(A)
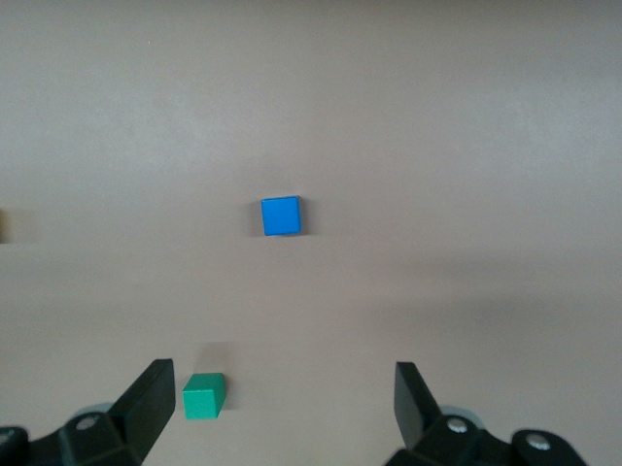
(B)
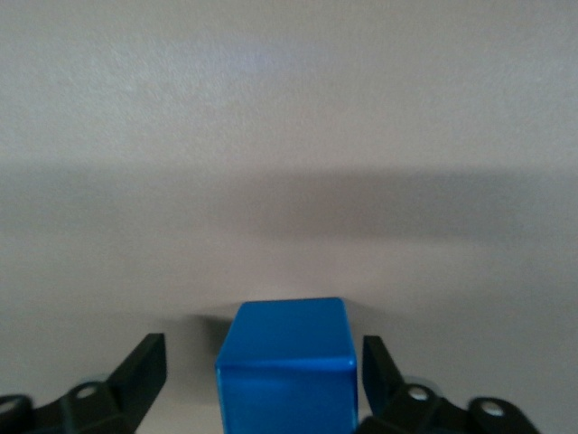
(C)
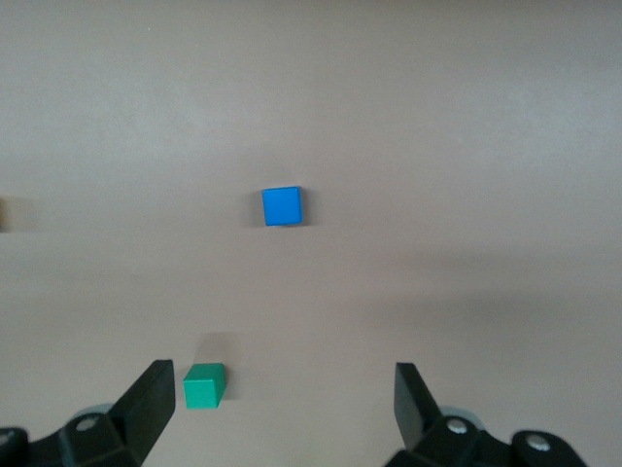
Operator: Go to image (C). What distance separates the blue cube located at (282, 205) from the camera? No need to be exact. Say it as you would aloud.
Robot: Fifty-two centimetres.
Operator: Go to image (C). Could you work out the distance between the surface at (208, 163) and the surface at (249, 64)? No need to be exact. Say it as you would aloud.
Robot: Fifteen centimetres.
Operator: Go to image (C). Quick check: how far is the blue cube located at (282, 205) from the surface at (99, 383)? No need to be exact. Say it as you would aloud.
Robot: Forty-four centimetres.
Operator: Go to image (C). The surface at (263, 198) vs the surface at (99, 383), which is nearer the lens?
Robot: The surface at (263, 198).
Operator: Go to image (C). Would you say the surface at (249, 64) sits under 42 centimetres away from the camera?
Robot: No.
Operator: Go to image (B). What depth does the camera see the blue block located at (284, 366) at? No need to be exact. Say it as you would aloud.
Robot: Twelve centimetres.
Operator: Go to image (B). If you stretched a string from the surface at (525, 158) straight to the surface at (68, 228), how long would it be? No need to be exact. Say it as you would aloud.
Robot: Twenty-one centimetres.
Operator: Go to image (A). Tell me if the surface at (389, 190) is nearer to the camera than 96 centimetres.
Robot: Yes.
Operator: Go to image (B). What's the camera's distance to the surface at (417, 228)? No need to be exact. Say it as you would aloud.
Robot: Sixteen centimetres.
